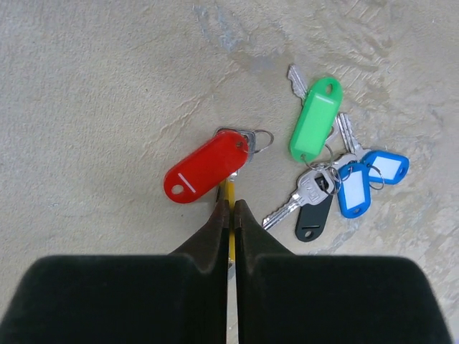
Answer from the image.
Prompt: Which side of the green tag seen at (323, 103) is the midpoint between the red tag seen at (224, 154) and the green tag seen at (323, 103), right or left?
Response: left

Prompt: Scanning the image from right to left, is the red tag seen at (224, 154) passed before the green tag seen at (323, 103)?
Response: no

